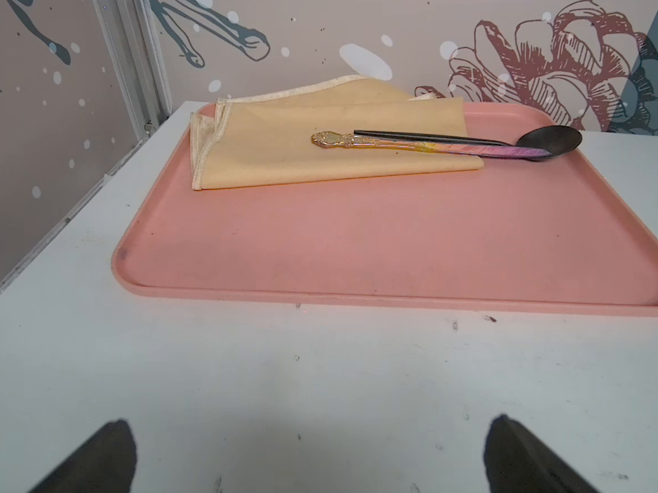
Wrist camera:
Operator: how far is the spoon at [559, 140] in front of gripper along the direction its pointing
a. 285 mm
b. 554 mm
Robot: a
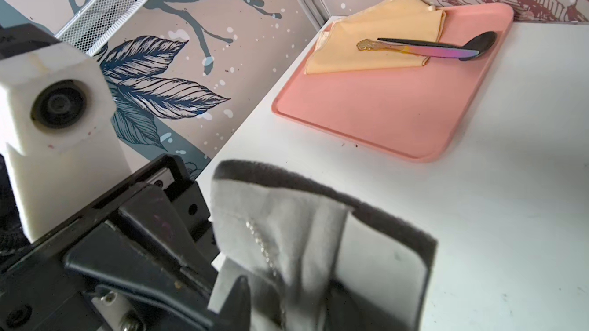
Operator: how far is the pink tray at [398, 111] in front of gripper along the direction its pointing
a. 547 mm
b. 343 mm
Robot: b
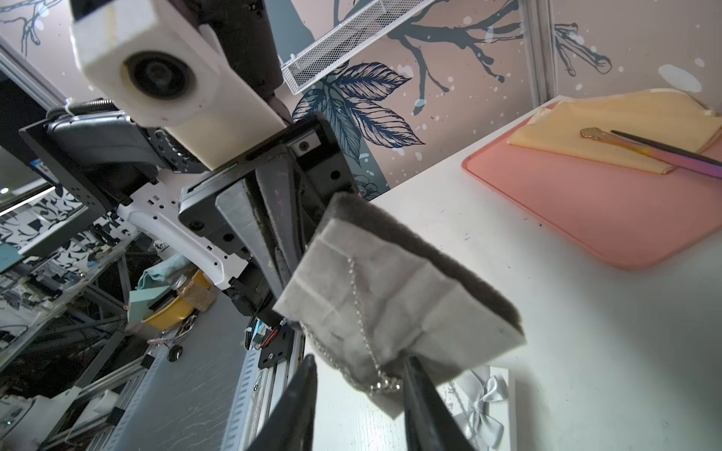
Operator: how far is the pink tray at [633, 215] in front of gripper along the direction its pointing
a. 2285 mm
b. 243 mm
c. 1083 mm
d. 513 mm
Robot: b
